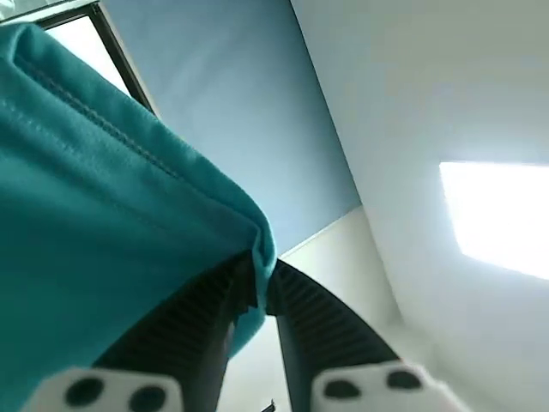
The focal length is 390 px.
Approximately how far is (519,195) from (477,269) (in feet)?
2.259

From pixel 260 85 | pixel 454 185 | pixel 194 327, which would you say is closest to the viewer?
pixel 194 327

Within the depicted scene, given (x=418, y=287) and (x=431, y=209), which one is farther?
(x=418, y=287)

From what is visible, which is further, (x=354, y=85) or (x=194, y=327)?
(x=354, y=85)

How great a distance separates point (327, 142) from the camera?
2.935 meters

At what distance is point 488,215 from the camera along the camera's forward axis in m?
2.103

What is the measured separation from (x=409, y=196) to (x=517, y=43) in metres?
1.232

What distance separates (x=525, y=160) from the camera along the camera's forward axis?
175.1 centimetres

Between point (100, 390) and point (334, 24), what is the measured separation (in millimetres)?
2565

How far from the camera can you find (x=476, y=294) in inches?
99.77

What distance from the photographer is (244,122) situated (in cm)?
267.5

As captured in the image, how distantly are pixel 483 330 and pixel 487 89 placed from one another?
5.620 ft

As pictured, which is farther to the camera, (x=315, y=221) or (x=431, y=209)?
(x=315, y=221)

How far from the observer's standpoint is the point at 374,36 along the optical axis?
212.6 cm

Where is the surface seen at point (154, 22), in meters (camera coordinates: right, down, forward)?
(-0.790, -1.131, 2.394)

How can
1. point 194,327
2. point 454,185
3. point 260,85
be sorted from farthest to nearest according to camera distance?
1. point 260,85
2. point 454,185
3. point 194,327

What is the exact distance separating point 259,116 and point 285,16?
695mm

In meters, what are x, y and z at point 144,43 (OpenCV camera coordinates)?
(-0.853, -1.003, 2.391)

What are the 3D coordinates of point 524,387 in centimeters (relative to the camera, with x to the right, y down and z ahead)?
(162.1, 121.6, 259.0)

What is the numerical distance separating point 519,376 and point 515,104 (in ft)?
6.295

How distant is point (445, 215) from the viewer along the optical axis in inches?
94.07

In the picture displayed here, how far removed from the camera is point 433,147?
218.6cm

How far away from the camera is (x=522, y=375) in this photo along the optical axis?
8.346 ft
